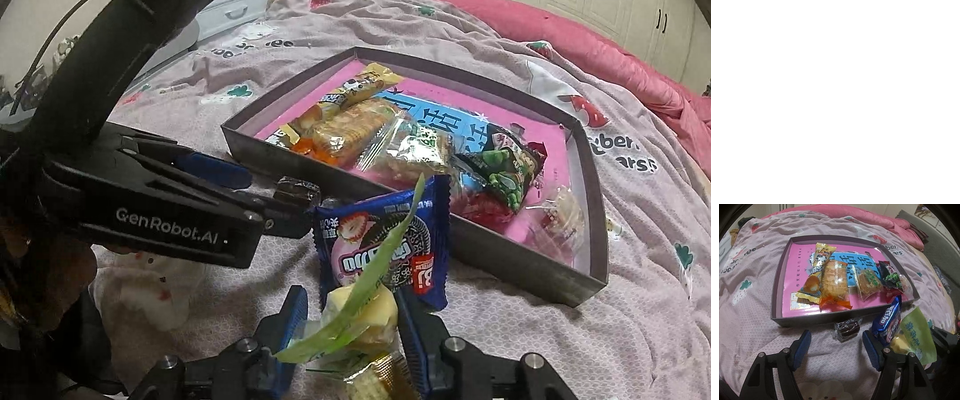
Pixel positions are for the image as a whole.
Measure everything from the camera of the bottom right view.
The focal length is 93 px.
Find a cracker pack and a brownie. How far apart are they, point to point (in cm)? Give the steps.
Cracker pack: pixel (835, 282), depth ≈ 13.4 cm
Brownie: pixel (847, 329), depth ≈ 11.5 cm
Gap in the image plane ≈ 6.7 cm
Depth gap = 13.4 − 11.5 = 1.9 cm
Distance = √(gap in the image plane² + depth gap²) = √(6.7² + 1.9²) = 7.0 cm
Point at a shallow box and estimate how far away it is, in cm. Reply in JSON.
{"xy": [812, 320], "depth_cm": 11.2}
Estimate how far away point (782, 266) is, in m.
0.140
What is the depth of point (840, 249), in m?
0.220
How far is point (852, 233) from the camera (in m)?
0.286
